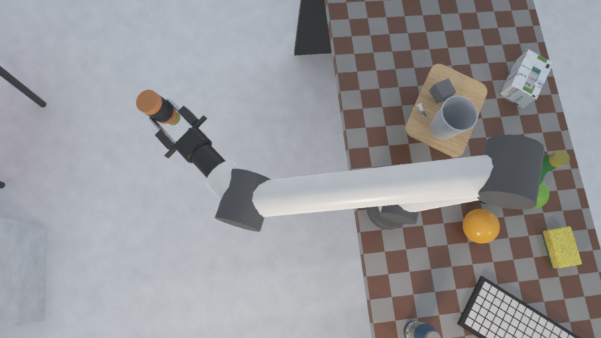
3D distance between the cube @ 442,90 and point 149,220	131.2 cm
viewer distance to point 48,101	189.7 cm
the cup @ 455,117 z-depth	99.9 cm
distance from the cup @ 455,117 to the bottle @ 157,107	65.3 cm
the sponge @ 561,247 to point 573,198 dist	15.4 cm
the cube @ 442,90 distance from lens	100.2 cm
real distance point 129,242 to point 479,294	135.5 cm
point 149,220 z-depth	180.5 cm
